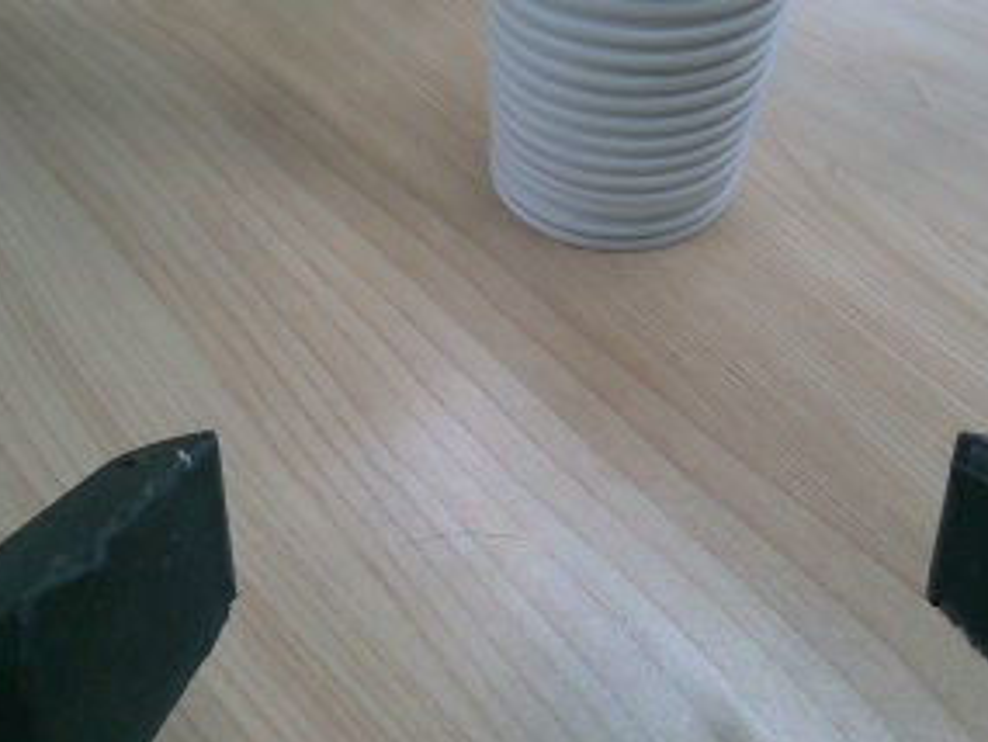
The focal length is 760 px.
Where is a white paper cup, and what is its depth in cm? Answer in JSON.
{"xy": [622, 78], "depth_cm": 16.4}
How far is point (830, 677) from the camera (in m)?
0.140
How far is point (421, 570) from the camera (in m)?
0.154
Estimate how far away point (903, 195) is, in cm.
21.7
